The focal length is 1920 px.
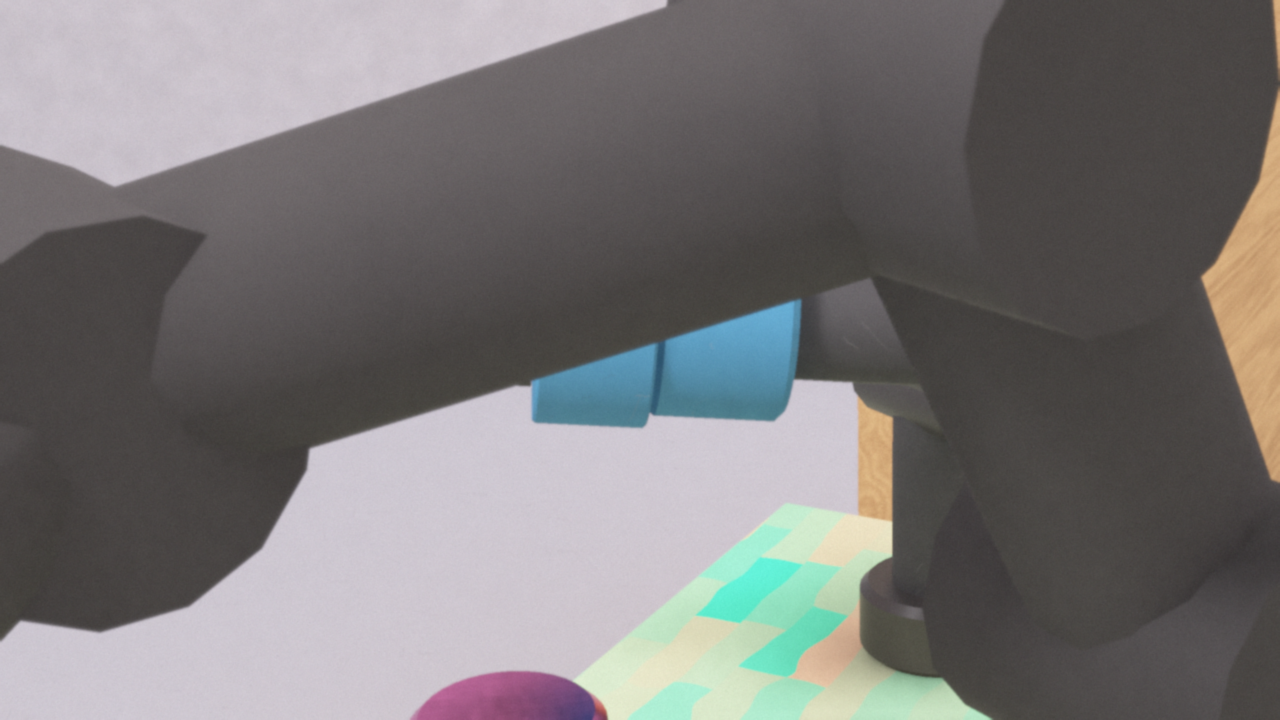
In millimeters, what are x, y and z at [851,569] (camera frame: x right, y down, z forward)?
(110, 109, 1000)

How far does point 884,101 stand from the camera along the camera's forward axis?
36.6 cm

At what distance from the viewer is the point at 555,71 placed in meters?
0.399

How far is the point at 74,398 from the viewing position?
392 mm

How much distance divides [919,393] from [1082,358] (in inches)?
16.99

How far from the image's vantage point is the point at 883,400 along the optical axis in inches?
34.21

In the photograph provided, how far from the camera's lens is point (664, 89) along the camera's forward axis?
38.8 centimetres

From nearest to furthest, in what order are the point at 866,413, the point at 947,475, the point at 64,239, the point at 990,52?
the point at 990,52
the point at 64,239
the point at 947,475
the point at 866,413

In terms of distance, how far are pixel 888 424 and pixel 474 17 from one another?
6.273 feet

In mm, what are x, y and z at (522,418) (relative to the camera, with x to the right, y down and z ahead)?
(-198, 99, 3234)

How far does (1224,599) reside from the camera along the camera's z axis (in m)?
0.447

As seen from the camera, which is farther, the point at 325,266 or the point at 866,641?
the point at 866,641

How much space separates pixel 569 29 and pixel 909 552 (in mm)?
2580

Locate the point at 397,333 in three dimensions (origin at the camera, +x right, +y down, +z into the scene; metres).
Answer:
(-0.050, -0.005, 0.398)

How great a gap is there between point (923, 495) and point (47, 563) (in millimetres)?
538

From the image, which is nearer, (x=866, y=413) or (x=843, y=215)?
(x=843, y=215)

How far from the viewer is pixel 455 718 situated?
621mm

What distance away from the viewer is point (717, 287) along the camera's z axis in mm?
399

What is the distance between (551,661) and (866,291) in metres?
1.759

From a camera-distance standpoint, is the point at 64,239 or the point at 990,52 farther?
the point at 64,239

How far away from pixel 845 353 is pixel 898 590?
0.232 m

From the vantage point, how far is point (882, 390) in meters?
0.866

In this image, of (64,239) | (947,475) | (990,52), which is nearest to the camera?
(990,52)
